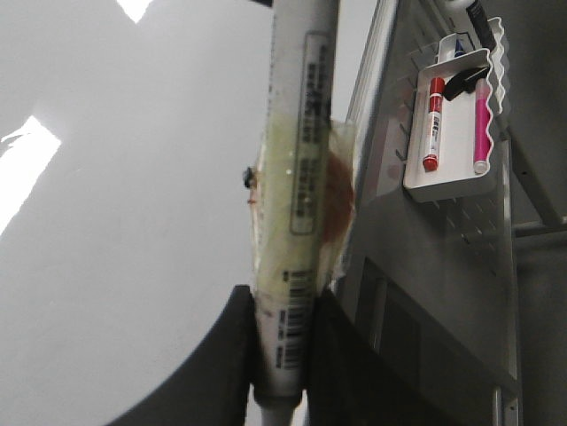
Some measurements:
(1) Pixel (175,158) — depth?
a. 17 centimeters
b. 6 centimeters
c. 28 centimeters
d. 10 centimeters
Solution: c. 28 centimeters
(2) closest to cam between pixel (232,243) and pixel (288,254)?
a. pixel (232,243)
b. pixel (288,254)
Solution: b. pixel (288,254)
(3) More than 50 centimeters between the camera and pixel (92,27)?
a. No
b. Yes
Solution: a. No
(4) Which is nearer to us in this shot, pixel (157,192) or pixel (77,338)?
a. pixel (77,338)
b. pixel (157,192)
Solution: a. pixel (77,338)
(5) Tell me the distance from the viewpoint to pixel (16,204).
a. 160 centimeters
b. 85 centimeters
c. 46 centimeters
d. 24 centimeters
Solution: d. 24 centimeters
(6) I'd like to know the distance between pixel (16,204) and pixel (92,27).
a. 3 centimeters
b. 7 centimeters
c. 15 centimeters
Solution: c. 15 centimeters
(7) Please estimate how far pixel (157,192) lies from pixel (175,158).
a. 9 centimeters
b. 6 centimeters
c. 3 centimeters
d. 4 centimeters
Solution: c. 3 centimeters
